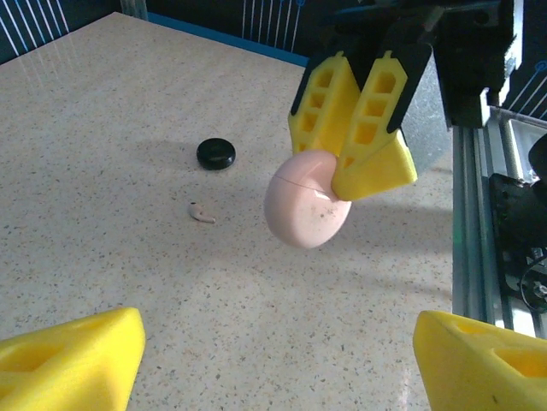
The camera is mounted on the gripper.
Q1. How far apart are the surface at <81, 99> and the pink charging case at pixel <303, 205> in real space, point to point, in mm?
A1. 473mm

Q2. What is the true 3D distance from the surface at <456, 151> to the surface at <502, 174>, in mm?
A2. 75mm

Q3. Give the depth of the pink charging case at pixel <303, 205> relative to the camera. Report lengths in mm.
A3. 147mm

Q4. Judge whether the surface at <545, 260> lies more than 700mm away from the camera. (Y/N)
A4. N

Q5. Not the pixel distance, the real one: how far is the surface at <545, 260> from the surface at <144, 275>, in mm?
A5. 440mm

